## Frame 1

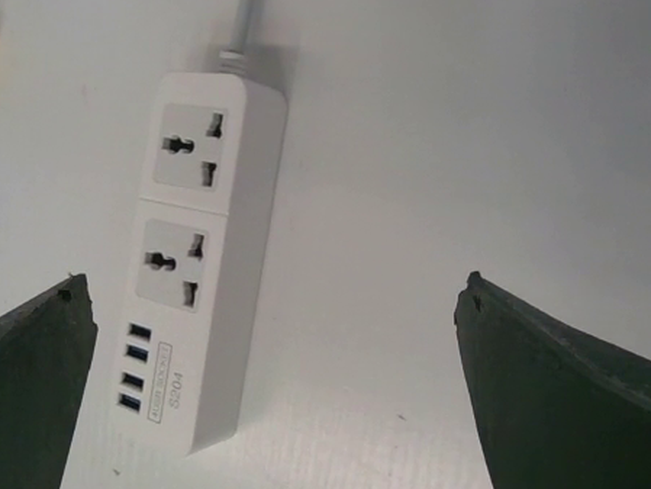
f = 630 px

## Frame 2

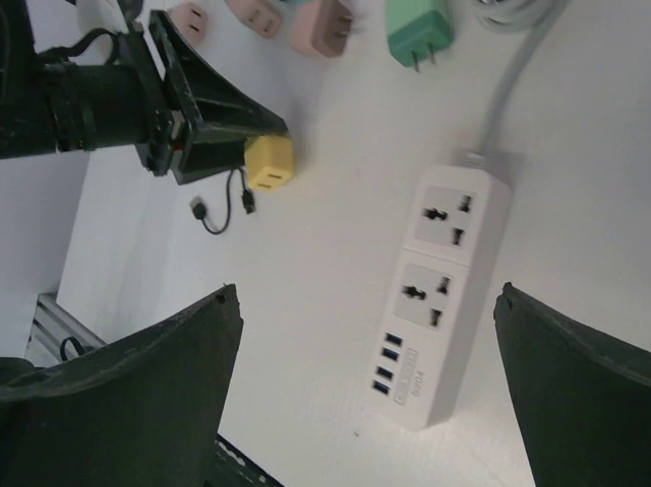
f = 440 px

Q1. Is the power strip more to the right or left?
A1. Right.

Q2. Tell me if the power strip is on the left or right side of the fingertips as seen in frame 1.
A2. Left.

